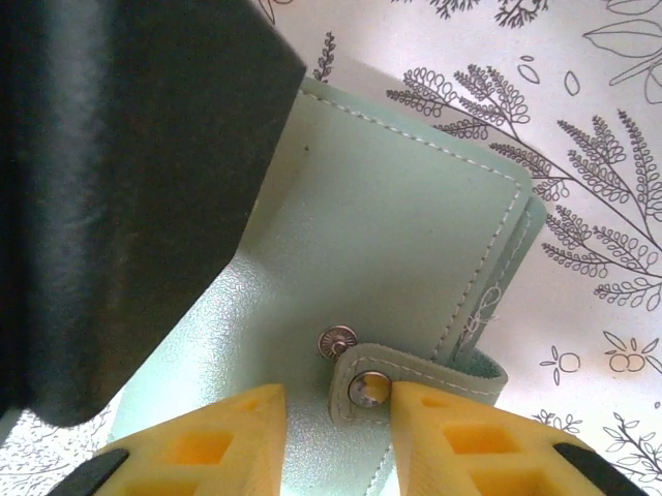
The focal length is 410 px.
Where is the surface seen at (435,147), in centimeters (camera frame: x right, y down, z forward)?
(2.2, -2.1, 8.6)

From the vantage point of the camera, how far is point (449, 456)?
6.1 cm

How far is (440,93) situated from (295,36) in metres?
0.037

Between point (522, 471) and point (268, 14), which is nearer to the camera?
point (522, 471)

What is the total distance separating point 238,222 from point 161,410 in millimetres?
61

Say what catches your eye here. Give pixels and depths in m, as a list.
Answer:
- dark blurred bulk [115,197]: 0.037 m

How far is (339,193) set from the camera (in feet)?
0.287

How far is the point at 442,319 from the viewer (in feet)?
0.305

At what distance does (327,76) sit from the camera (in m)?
0.098

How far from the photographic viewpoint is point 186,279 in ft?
0.213

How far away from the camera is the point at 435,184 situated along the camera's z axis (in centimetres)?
8.7

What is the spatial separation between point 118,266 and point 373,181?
0.185ft

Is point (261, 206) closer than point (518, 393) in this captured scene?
Yes

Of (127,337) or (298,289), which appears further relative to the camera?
(298,289)

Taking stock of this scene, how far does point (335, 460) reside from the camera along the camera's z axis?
0.336 feet

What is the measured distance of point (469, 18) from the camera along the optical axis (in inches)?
3.67

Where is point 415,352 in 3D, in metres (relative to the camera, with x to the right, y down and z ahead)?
(0.019, 0.025, 0.095)

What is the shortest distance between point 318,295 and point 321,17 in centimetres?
6.6
